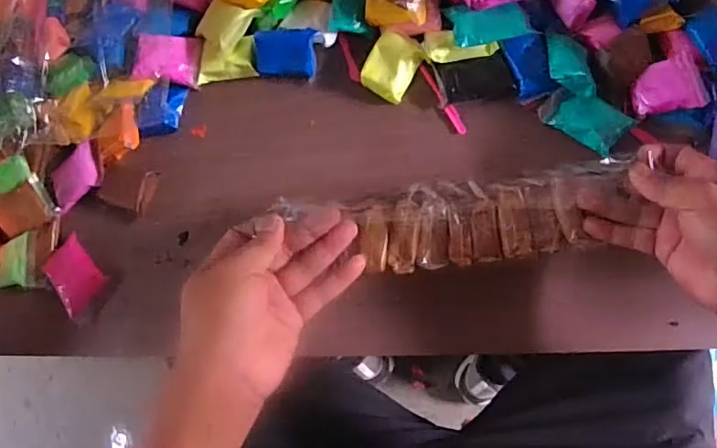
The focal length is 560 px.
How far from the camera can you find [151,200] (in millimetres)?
490

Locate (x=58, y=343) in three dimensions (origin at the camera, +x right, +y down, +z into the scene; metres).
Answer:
(-0.300, 0.105, 0.493)

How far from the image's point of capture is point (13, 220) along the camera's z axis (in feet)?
1.632

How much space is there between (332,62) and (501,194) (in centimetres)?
19.9

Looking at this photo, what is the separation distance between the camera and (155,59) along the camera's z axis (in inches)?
19.20

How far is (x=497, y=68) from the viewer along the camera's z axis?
45.7cm

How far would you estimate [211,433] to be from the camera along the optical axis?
0.325 meters

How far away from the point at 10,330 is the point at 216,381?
32.7cm

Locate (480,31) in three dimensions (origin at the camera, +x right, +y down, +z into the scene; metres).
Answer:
(0.095, -0.159, 0.431)

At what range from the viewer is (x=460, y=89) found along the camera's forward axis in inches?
18.00

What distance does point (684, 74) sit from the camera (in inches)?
16.02

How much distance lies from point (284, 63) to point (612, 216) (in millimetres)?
298

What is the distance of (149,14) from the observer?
49.6 cm

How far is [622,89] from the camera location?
437 mm

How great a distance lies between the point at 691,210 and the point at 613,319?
136mm

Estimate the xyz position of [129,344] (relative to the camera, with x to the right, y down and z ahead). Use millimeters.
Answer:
(-211, 103, 477)
